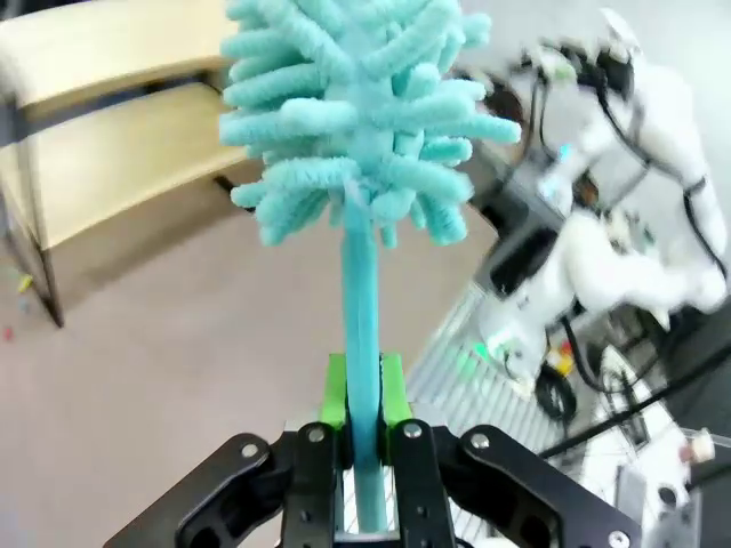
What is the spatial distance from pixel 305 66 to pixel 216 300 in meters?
0.555

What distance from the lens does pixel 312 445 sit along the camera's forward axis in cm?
10.4

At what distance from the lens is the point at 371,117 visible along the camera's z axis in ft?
0.311

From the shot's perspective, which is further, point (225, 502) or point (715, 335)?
point (715, 335)

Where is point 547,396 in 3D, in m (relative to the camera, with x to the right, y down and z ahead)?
(0.498, 0.319, 1.030)

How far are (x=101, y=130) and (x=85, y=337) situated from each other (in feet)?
0.932

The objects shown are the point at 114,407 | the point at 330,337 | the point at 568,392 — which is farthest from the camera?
the point at 568,392

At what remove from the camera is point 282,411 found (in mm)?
549

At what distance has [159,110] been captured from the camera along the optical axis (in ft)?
1.788

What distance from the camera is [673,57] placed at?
7.425 ft

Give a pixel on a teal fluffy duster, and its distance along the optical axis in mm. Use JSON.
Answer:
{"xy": [355, 114], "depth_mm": 94}

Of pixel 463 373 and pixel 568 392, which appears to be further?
pixel 568 392

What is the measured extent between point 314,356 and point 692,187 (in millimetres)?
800

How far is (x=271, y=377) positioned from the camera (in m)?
0.572

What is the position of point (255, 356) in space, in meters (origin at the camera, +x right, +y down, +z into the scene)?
(-0.160, 0.111, 0.580)

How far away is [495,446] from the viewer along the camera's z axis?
9.7cm

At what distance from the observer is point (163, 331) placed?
53.0cm

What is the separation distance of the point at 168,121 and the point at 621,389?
4.306 ft
